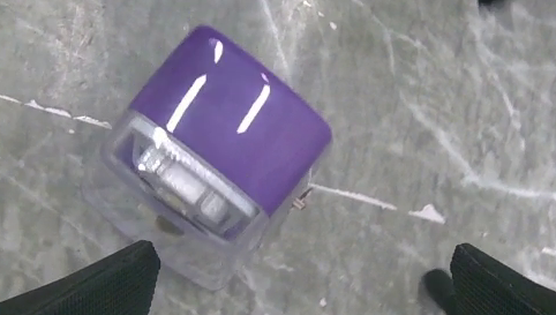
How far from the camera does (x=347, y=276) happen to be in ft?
1.01

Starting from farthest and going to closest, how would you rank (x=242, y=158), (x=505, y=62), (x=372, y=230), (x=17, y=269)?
(x=505, y=62), (x=372, y=230), (x=17, y=269), (x=242, y=158)

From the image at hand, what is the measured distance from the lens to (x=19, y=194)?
0.935 ft

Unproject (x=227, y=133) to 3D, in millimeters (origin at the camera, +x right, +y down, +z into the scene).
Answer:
(-10, -5, 106)

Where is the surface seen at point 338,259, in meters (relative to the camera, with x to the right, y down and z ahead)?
(0.038, 0.064, 0.310)

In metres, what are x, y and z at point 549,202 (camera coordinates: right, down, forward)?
(0.192, 0.031, 0.336)

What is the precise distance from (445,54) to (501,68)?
0.140ft

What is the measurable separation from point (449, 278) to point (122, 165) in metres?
0.26

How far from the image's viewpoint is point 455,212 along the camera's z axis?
324 millimetres

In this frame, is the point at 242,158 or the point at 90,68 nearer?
the point at 242,158

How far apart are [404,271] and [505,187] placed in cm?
9.3

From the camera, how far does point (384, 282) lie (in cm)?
31.3

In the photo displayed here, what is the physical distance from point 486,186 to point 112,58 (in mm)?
249

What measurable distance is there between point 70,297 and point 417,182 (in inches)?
10.11

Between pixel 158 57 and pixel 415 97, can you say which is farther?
pixel 415 97

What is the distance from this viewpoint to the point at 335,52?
0.32m

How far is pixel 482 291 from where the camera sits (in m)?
0.12

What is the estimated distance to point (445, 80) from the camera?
33.1 centimetres

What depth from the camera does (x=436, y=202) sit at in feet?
1.06

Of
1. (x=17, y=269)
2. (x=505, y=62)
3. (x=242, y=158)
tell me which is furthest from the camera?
(x=505, y=62)

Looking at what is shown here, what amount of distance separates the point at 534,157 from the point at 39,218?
0.32 metres

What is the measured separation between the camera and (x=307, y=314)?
0.30m

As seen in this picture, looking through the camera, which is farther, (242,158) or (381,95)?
(381,95)
